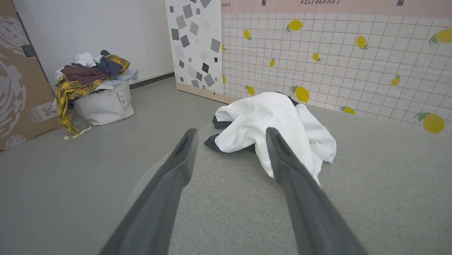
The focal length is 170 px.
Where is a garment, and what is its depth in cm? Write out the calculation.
Position in the image: (83, 74)
Edges: (83, 85), (84, 67)
Span in pixels = sqrt((84 - 83)**2 + (85 - 67)**2) = 18 px
Actual span ~ 10.2 cm
Depth = focal length * actual span / span in pixels = 170 * 10.2 / 18 = 96.3 cm
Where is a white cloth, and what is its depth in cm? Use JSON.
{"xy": [264, 111], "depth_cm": 29.9}
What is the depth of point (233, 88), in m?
1.27
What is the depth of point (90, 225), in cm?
61.6
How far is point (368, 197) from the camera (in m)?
0.24
